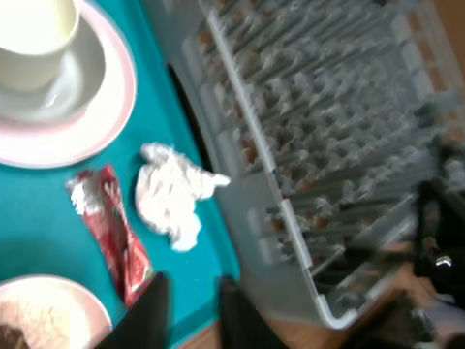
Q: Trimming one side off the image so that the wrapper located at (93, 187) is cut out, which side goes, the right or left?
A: left
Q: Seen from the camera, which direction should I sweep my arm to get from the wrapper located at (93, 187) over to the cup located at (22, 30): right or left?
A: left
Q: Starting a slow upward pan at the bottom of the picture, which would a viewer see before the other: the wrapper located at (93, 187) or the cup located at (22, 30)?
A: the wrapper
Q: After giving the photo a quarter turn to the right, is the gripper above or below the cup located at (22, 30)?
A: below
